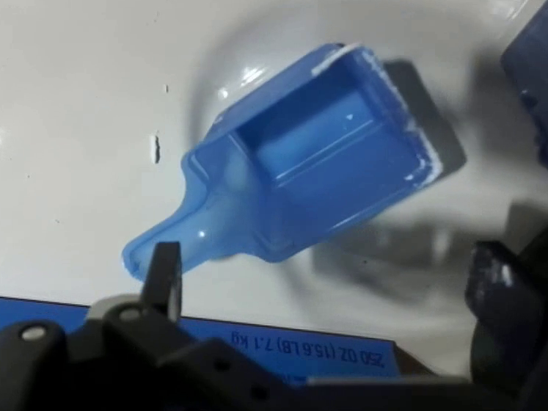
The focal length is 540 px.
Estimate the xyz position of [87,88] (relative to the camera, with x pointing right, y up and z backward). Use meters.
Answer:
(-0.079, 0.049, -0.220)

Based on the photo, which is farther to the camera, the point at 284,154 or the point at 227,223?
the point at 284,154

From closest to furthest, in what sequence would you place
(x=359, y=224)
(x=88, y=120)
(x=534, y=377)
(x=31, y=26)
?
(x=534, y=377) → (x=31, y=26) → (x=88, y=120) → (x=359, y=224)

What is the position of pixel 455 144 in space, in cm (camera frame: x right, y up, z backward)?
(7.9, 2.7, -24.5)

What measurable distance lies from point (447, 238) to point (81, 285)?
7.43 inches

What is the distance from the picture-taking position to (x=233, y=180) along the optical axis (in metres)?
0.220

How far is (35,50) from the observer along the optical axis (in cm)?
21.0

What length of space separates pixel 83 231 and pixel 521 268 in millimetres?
196

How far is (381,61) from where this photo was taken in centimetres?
22.2

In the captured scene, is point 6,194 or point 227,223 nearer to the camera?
point 227,223

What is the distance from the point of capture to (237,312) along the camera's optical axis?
29.7 centimetres

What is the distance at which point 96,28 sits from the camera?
20.7 cm

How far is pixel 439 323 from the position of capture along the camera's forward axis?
0.308 m

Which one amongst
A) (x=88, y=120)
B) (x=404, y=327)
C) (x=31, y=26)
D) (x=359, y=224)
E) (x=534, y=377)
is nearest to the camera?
(x=534, y=377)

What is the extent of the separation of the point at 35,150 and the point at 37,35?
2.08 inches

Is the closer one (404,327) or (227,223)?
(227,223)

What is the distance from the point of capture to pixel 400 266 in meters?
0.284

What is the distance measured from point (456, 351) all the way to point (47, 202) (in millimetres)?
239

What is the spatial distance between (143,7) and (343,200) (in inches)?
4.34

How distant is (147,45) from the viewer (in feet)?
0.695

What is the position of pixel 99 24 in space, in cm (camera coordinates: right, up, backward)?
(-6.9, 7.2, -20.7)

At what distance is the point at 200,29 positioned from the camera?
210 mm

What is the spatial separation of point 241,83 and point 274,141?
0.095ft
